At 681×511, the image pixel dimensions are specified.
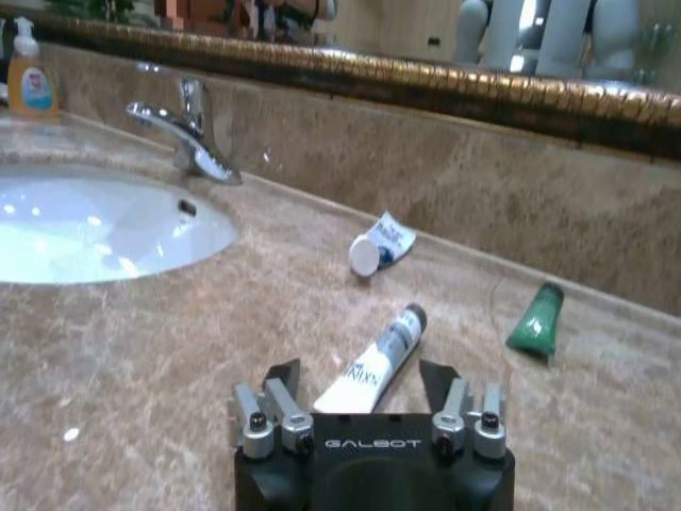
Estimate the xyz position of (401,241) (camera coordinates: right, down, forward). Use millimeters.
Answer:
(77, -22, 455)

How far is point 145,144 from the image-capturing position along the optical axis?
73.4 centimetres

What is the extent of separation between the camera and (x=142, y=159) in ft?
2.12

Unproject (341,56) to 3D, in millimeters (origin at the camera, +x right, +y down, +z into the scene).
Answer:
(-3, -236, 525)

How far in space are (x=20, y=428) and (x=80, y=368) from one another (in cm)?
3.9

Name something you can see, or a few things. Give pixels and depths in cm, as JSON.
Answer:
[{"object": "white tube", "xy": [372, 363], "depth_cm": 22.8}]

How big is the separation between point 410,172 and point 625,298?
294 millimetres

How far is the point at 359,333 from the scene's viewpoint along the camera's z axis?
280 millimetres

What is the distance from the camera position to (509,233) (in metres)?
0.46

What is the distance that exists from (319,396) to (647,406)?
0.812ft

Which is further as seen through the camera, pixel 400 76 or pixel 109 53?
pixel 109 53

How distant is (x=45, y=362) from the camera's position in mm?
203

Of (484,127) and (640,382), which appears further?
(484,127)

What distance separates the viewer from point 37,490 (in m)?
0.14

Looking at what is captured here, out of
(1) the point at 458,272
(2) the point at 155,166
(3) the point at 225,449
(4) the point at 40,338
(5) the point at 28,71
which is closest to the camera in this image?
(3) the point at 225,449

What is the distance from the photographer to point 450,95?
463mm

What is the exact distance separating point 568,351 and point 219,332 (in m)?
0.29

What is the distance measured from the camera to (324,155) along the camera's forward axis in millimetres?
576
